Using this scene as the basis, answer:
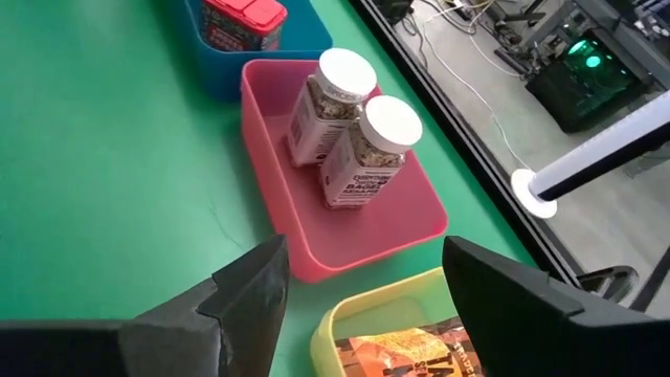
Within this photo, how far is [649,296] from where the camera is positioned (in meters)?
1.981

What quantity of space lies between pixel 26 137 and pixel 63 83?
6.0 centimetres

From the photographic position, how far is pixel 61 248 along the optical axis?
233 mm

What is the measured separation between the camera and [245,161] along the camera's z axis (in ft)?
1.044

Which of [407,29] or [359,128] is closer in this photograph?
[359,128]

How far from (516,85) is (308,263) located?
292.2 cm

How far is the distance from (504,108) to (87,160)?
8.533 ft

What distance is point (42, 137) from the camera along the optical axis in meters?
0.262

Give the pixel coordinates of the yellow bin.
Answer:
(360, 313)

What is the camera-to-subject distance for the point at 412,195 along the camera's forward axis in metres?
0.305

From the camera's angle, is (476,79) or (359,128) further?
(476,79)

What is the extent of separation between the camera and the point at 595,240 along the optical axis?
202.8 cm

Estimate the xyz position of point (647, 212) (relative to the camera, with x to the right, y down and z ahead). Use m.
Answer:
(2.239, 0.156, 2.446)

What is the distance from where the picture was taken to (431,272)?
0.249 meters

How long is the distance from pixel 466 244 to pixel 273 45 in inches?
11.38

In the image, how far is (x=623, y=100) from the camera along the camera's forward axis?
93.08 inches

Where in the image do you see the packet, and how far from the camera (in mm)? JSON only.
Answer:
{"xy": [412, 354], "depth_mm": 242}

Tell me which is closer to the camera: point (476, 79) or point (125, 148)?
point (125, 148)

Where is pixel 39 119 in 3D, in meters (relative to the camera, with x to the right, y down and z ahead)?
(-0.236, -0.056, 0.267)
